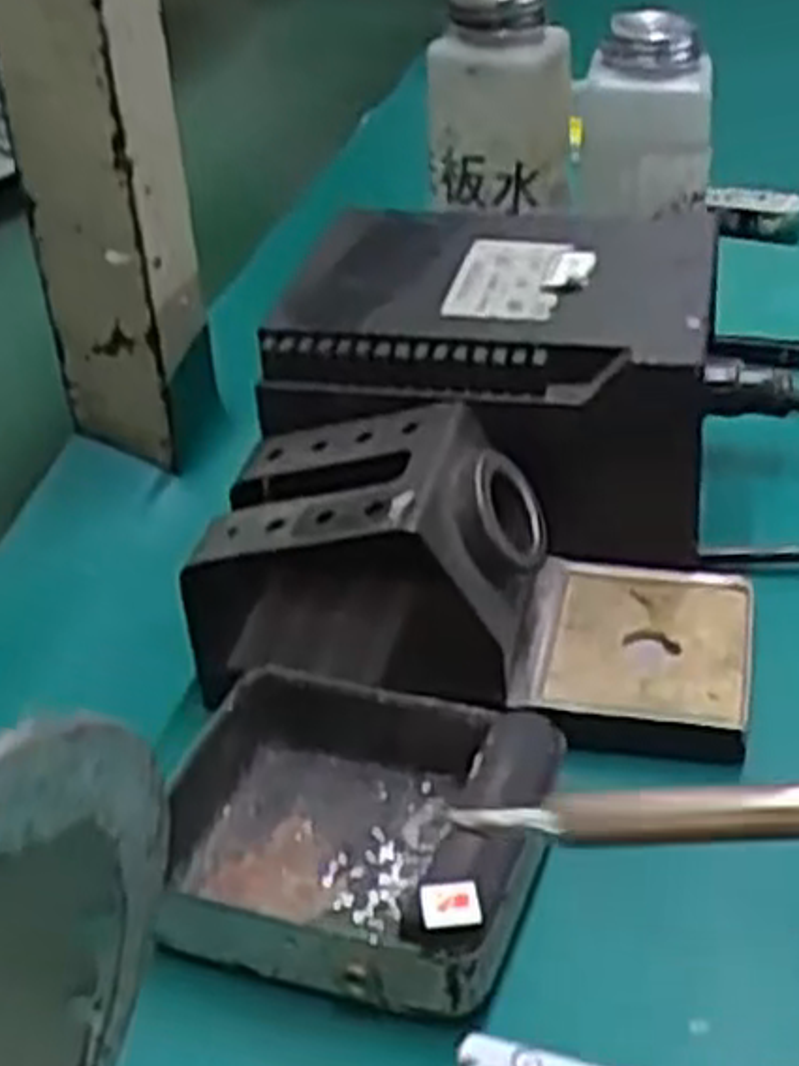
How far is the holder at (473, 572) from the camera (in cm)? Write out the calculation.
Endpoints: (179, 576), (753, 644)
Real size ≈ 17.1 cm
Size in the image = sqrt((753 - 179)^2 + (644 - 576)^2) = 578 px
Focal length ≈ 1340 px
Distance = focal length * real size / size in the image = 1340 * 17.1 / 578 = 39.6 cm
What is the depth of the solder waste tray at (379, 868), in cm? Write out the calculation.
Endpoints: (168, 794), (545, 860)
Real size ≈ 9.7 cm
Size in the image = sqrt((545 - 168)^2 + (860 - 794)^2) = 383 px
Distance = focal length * real size / size in the image = 1340 * 9.7 / 383 = 33.9 cm
